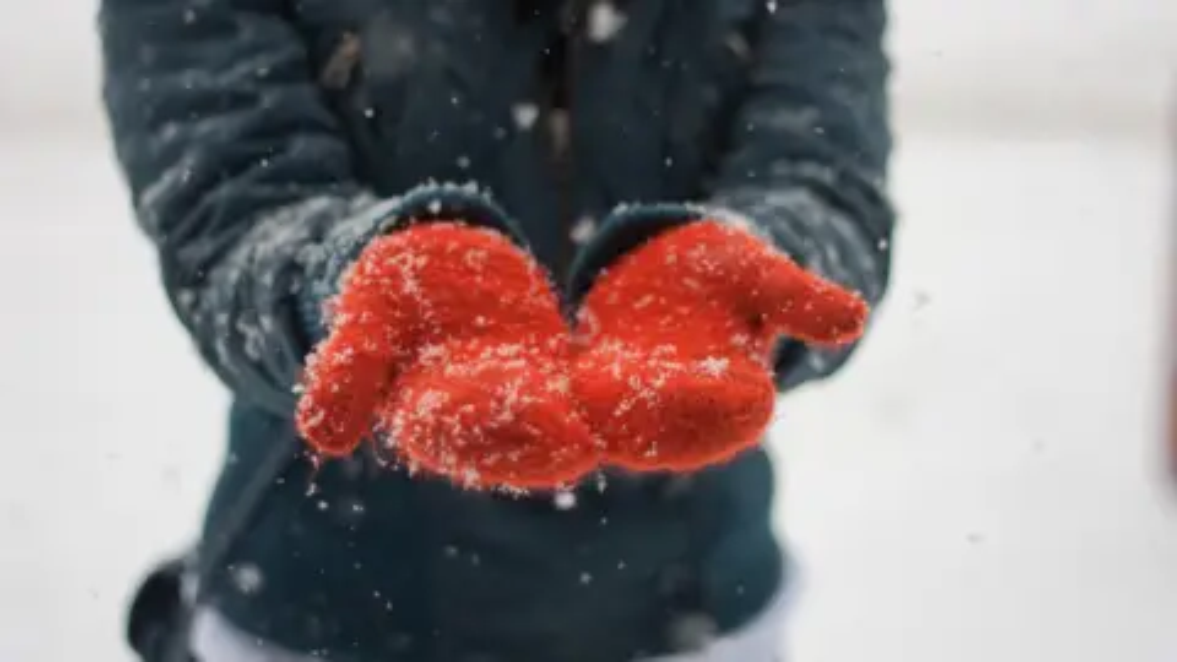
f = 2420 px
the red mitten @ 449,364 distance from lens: 1113 mm.
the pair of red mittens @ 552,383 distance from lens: 1100 mm.
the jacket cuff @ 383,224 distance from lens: 1180 mm.
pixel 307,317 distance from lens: 1222 mm.
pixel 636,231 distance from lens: 1217 mm.
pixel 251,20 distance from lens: 1311 mm.
